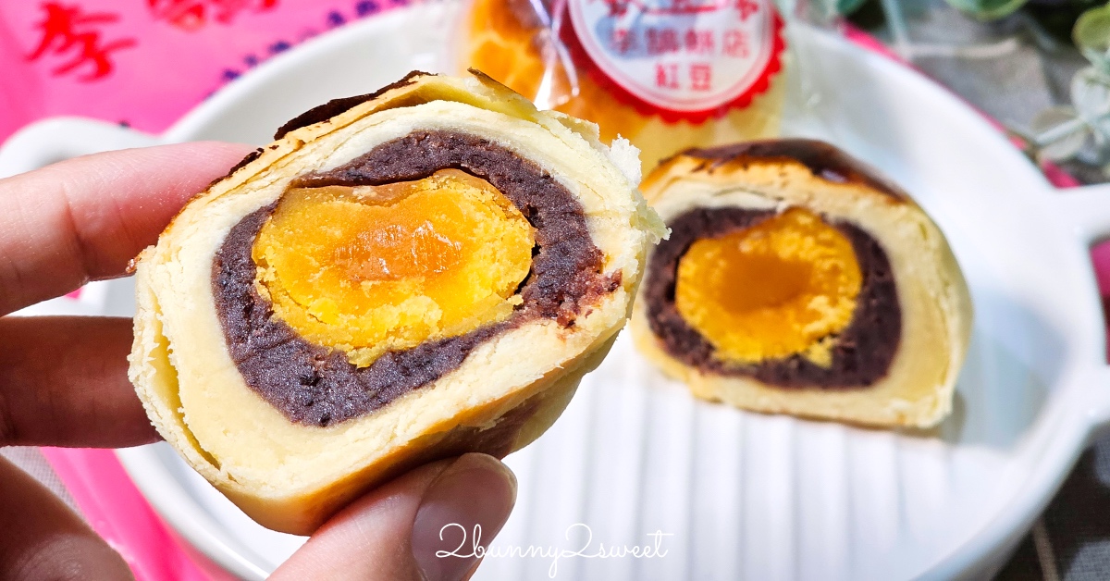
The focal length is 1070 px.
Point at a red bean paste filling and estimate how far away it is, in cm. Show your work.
Pixel: (422, 364)
Endpoints: (232, 358), (578, 204)
Size in the image = sqrt((578 - 232)**2 + (358 - 204)**2) = 379 px
True size ~ 4.0 cm
Depth = focal length * true size / size in the image = 1070 * 4.0 / 379 = 11.3 cm
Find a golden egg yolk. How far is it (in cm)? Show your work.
Pixel: (392, 261)
Endpoints: (259, 275), (532, 245)
Size in the image = sqrt((532 - 259)**2 + (275 - 245)**2) = 275 px
True size ~ 2.9 cm
Depth = focal length * true size / size in the image = 1070 * 2.9 / 275 = 11.3 cm
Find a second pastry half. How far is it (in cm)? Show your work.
Pixel: (801, 286)
Endpoints: (645, 192), (958, 365)
Size in the image = sqrt((958 - 645)**2 + (365 - 192)**2) = 358 px
True size ~ 5.7 cm
Depth = focal length * true size / size in the image = 1070 * 5.7 / 358 = 17.0 cm
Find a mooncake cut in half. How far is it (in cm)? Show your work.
Pixel: (388, 293)
Endpoints: (152, 418), (636, 160)
Size in the image = sqrt((636 - 152)**2 + (418 - 160)**2) = 548 px
True size ~ 5.8 cm
Depth = focal length * true size / size in the image = 1070 * 5.8 / 548 = 11.3 cm
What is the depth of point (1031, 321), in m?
0.176
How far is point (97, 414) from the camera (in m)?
0.148
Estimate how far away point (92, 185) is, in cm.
14.1
